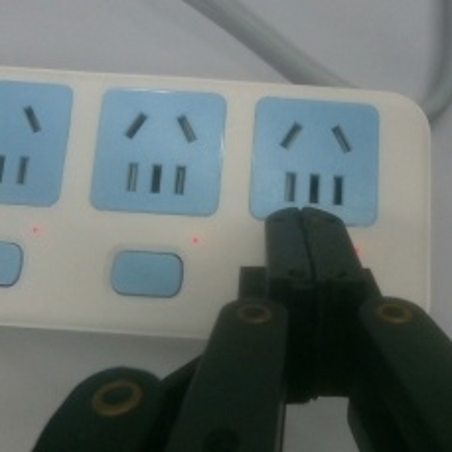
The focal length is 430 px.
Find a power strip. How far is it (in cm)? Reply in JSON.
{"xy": [64, 194], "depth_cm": 11.4}
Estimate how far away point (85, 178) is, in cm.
11.5
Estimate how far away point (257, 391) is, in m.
0.06
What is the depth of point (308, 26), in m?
0.16
